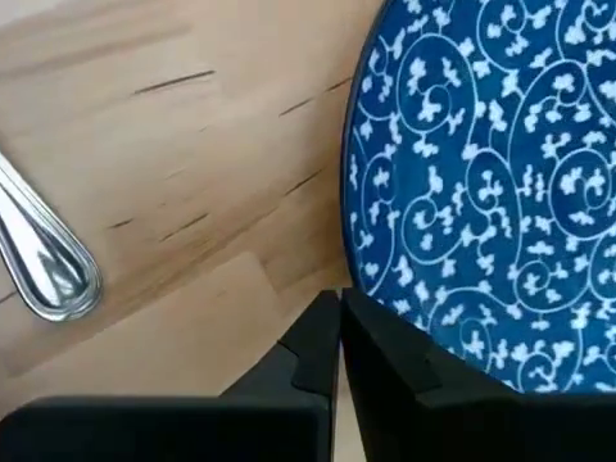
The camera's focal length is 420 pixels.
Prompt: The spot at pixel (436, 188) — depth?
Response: ~6 inches.

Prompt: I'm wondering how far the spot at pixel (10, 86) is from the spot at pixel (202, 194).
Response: ~2 inches.

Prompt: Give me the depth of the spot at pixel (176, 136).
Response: ~5 inches.

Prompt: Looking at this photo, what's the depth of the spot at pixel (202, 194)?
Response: ~5 inches.

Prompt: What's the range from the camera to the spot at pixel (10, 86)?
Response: ~4 inches.

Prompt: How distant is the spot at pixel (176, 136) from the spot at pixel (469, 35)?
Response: ~4 inches.

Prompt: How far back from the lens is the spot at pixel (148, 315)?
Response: ~5 inches.

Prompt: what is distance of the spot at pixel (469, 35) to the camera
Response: ~6 inches.

